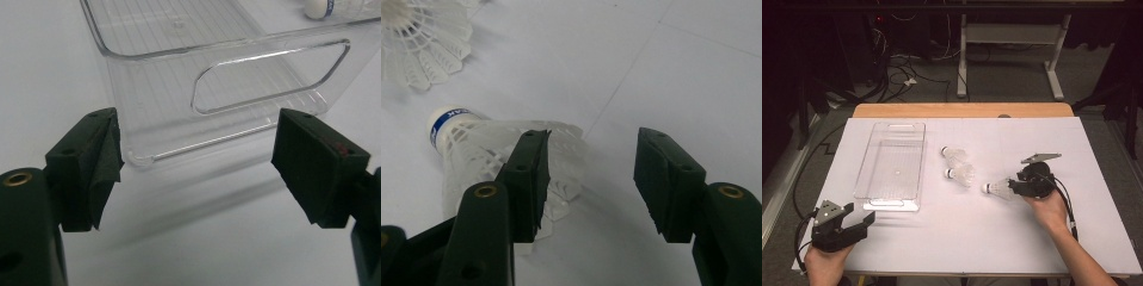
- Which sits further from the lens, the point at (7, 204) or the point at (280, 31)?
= point at (280, 31)
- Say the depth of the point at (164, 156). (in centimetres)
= 16.2
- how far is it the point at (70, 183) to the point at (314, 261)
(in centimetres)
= 13.1
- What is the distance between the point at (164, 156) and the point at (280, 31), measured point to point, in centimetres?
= 18.1
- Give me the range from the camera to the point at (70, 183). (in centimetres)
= 7.3
